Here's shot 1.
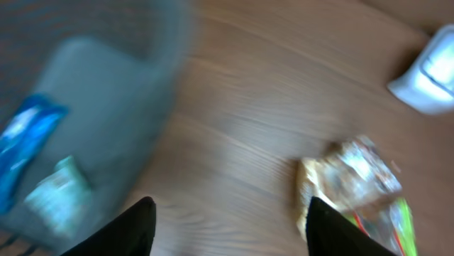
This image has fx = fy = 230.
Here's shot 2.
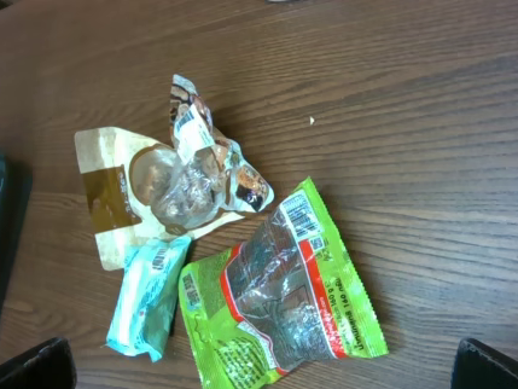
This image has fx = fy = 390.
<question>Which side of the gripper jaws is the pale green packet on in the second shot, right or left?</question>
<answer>left</answer>
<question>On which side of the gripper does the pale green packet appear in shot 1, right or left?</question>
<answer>left</answer>
